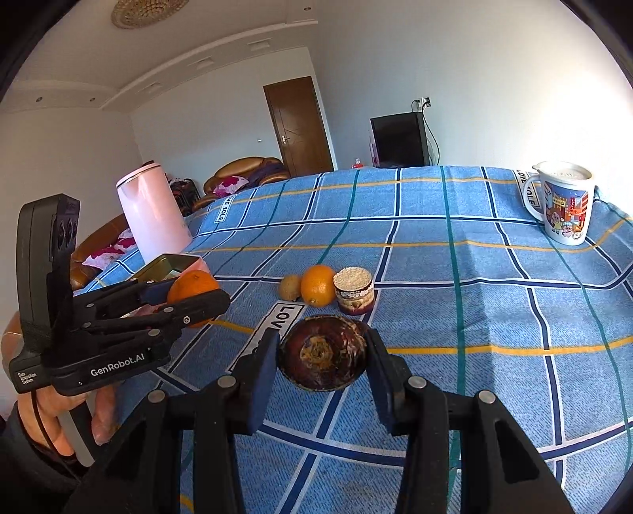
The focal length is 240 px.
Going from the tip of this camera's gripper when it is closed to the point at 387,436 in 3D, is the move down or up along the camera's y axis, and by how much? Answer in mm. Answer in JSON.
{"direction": "down", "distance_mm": 57}

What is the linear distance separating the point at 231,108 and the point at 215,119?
0.334m

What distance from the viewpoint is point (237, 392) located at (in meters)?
0.070

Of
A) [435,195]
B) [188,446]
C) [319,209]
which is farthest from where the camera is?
[319,209]

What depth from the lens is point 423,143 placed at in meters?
1.300

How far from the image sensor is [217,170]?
3833 mm

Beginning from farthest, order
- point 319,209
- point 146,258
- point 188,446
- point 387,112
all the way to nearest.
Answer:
point 387,112
point 146,258
point 319,209
point 188,446

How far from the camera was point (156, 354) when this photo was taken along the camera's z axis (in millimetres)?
97

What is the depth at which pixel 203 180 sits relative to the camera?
3848mm

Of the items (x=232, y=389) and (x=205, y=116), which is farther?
(x=205, y=116)

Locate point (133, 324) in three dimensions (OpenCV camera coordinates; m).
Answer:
(-0.105, 0.029, 0.106)

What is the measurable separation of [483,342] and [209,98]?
15.737 feet

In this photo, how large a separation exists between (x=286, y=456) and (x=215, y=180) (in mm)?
4078

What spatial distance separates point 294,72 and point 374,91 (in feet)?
8.225

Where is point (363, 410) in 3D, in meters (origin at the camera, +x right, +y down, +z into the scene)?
(0.027, 0.085, 0.131)

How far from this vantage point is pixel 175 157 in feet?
11.488

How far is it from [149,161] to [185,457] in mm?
5006

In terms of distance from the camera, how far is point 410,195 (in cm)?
35.7

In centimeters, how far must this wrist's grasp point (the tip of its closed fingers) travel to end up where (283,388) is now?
6.1

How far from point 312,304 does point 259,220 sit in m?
0.296

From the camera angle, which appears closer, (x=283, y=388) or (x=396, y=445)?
(x=396, y=445)

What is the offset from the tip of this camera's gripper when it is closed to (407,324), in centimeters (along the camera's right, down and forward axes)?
(6.8, 0.5, 5.1)

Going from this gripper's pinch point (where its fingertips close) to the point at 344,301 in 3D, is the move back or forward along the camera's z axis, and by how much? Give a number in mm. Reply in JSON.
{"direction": "forward", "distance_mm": 73}

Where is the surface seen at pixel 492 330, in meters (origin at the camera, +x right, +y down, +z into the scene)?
(0.129, 0.043, 0.145)

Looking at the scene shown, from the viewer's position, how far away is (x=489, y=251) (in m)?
0.229

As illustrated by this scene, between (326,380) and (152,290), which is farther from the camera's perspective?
(152,290)

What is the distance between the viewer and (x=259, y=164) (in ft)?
11.655
